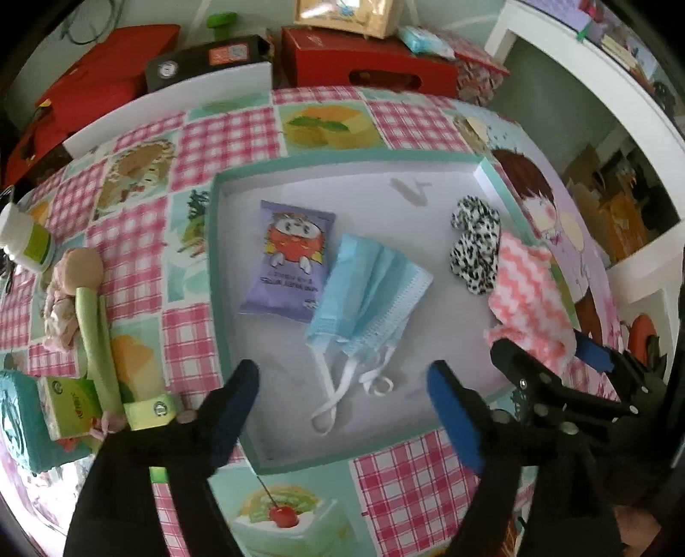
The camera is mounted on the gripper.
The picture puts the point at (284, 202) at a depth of 21.7 centimeters.
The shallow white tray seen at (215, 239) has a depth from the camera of 18.2 centimeters.
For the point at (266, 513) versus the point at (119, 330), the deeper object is the point at (119, 330).
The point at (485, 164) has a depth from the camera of 24.5 centimeters.
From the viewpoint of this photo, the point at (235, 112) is 25.6 centimeters away.
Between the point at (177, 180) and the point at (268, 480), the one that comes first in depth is the point at (268, 480).
